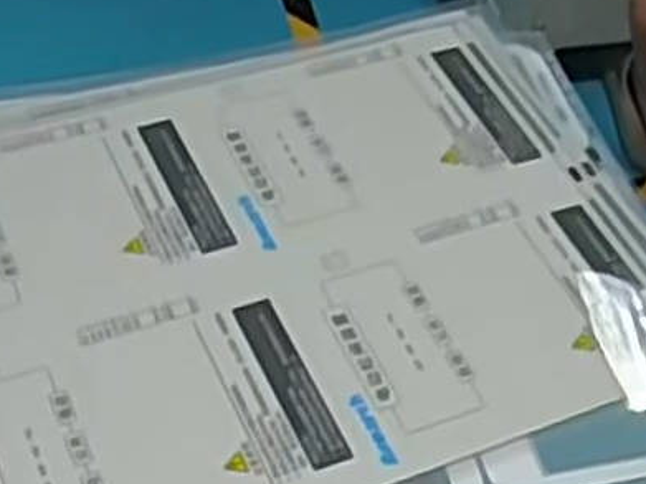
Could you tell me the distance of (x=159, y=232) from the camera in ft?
2.106

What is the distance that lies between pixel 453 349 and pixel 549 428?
61 millimetres

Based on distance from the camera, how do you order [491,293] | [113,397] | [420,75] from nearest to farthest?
[113,397] → [491,293] → [420,75]

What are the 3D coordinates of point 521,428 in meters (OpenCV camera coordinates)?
(0.094, 0.089, 0.585)

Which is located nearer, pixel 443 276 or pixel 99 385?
pixel 99 385

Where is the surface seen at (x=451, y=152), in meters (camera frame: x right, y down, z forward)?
(0.072, -0.050, 0.702)

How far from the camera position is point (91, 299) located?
61.1 centimetres

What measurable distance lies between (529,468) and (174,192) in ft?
0.779

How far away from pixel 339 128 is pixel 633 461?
0.824 ft

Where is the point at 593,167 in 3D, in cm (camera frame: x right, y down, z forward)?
(15.3, -4.1, 70.9)

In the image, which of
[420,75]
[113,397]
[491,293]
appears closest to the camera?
[113,397]

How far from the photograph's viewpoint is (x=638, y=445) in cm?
58.9

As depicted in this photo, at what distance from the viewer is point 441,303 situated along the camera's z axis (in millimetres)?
628

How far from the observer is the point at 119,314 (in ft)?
1.987

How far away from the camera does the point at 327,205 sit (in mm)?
669

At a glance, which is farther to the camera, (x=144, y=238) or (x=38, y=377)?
(x=144, y=238)

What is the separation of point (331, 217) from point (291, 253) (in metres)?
0.035

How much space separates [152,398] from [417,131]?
235 millimetres

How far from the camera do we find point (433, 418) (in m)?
0.581

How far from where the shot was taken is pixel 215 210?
658 mm

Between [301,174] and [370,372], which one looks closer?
[370,372]

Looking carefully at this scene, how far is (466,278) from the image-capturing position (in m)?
0.640

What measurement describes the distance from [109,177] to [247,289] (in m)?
0.104
